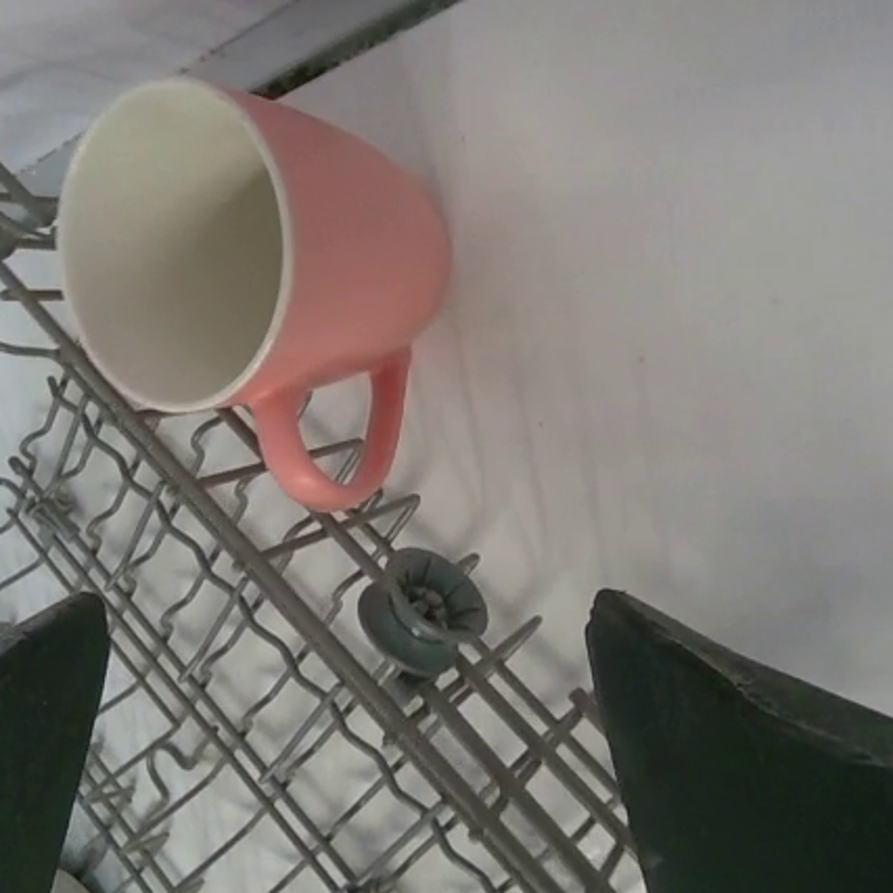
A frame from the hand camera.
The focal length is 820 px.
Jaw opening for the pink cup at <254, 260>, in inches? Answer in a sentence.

The span of the pink cup at <254, 260> from edge to edge is 4.3 inches.

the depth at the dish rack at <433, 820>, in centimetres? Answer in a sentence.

The distance from the camera to the dish rack at <433, 820> is 31.6 centimetres.

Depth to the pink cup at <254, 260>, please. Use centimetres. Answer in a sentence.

The pink cup at <254, 260> is at a depth of 25.2 centimetres.

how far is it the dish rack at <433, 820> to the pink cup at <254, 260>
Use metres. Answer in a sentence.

The dish rack at <433, 820> and the pink cup at <254, 260> are 0.217 metres apart.

